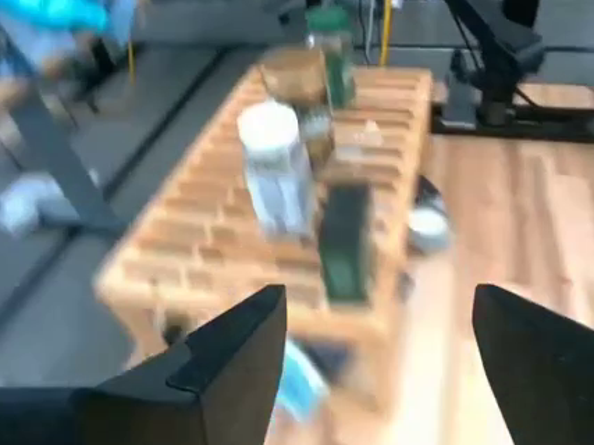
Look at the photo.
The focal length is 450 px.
What's the z-distance of pixel (121, 111) from the camera (m)? A rough figure will do. Answer: Approx. 2.4 meters
Check whether pixel (334, 415) lies at a greater depth than pixel (53, 310). Answer yes or no. Answer: No
What's the length of the vector from pixel (53, 310) to pixel (63, 95) (m)? A rough figure will do. Answer: Approx. 1.5 meters
Tell me how far into the scene pixel (134, 9) sits, measured from the camera. I need it in m. A rough figure will do. Answer: Approx. 1.3 meters
Camera distance of pixel (125, 123) (m)? A rough figure will do. Answer: Approx. 2.3 meters
What's the distance between pixel (121, 111) and pixel (47, 296) (m)? A rough figure will do. Answer: Approx. 1.2 meters
Any idea how far pixel (334, 415) is from pixel (125, 123) (m)? A rough figure will do. Answer: Approx. 2.2 meters
Estimate the distance from the camera to pixel (63, 95). I need it in m. A rough figure will do. Answer: Approx. 2.6 meters
